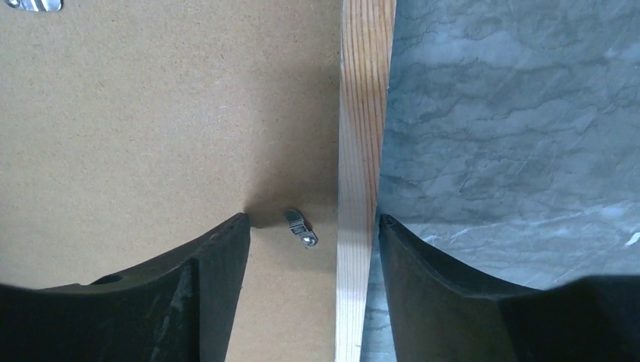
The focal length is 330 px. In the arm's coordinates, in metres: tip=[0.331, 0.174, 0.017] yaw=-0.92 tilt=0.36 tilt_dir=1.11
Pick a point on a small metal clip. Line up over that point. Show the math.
Small metal clip: at (300, 230)
Going straight down, the gripper lands at: (315, 213)
Offset right in the picture: about -0.007 m
Offset up in the picture: about -0.009 m
Picture right, in the arm's axes = (cos(yaw), sin(yaw)) = (cos(-0.92), sin(-0.92)) = (0.606, -0.796)
Picture up, in the arm's axes = (-sin(yaw), cos(yaw)) = (0.796, 0.606)
Move = offset right * picture right + offset up * picture up = -0.007 * (0.606, -0.796) + (-0.009) * (0.796, 0.606) = (-0.011, 0.000) m
Target = tip + move = (0.331, 0.174) + (-0.011, 0.000) = (0.320, 0.174) m
Distance to move = sqrt((-0.011)^2 + 0.000^2) = 0.011 m
Lined up to begin with (within 0.02 m)? 0.011 < 0.02, so yes
